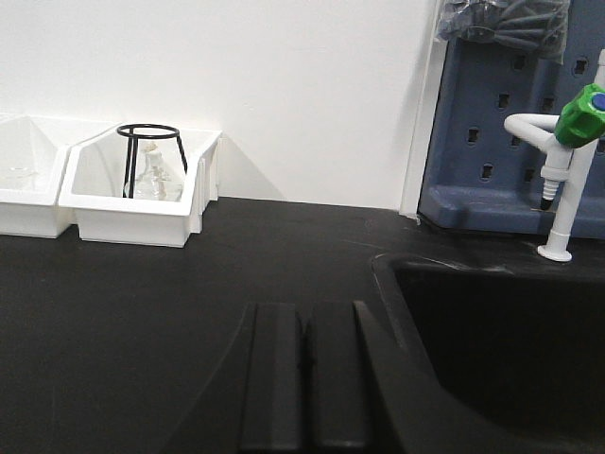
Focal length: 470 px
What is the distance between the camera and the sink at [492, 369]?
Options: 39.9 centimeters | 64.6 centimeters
64.6 centimeters
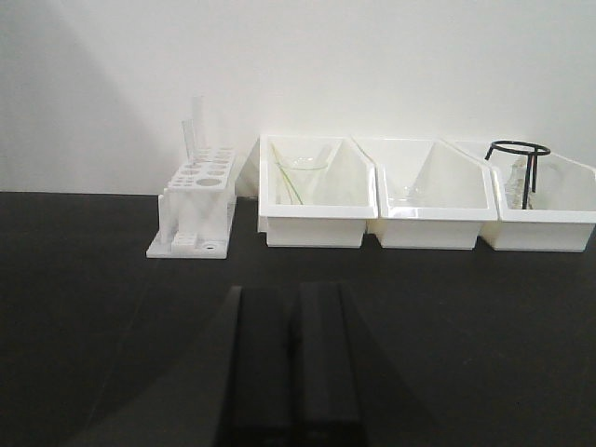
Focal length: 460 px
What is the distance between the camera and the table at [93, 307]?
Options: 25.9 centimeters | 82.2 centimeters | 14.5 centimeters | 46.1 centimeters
46.1 centimeters
